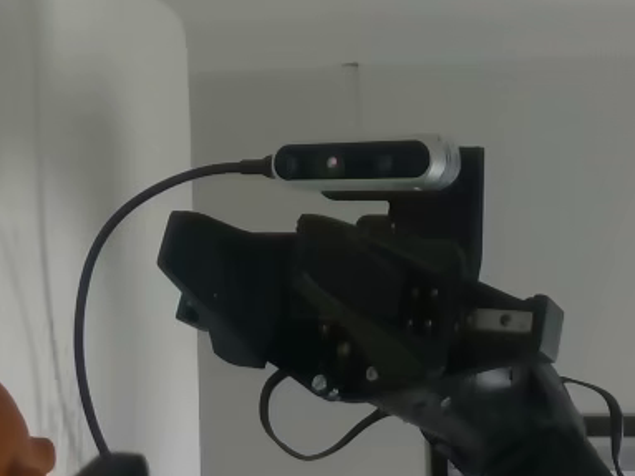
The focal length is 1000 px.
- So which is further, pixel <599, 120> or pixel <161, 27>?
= pixel <599, 120>
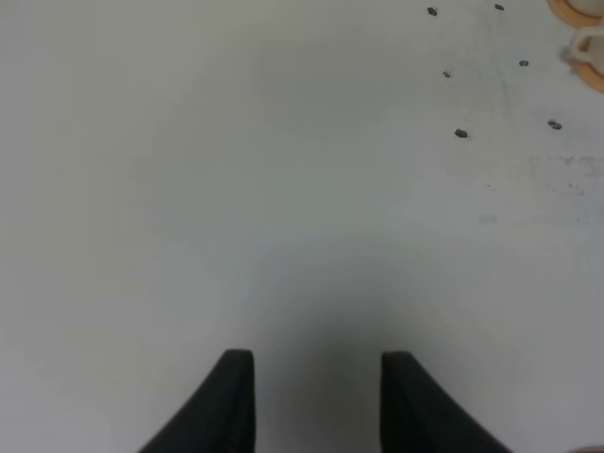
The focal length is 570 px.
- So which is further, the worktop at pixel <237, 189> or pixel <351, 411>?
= worktop at pixel <237, 189>
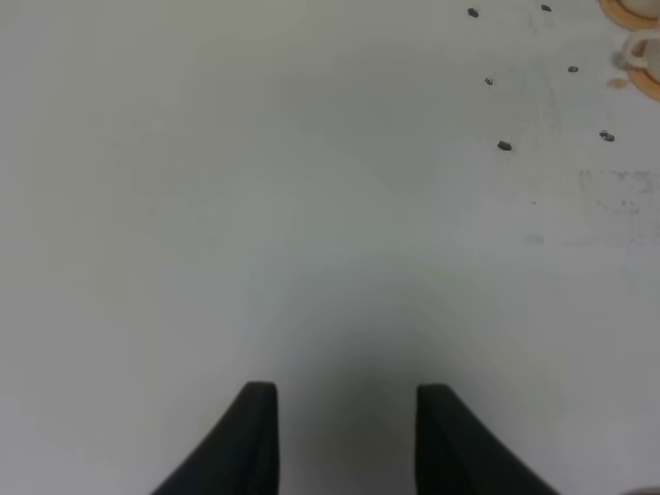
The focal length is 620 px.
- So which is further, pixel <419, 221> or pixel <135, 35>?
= pixel <135, 35>
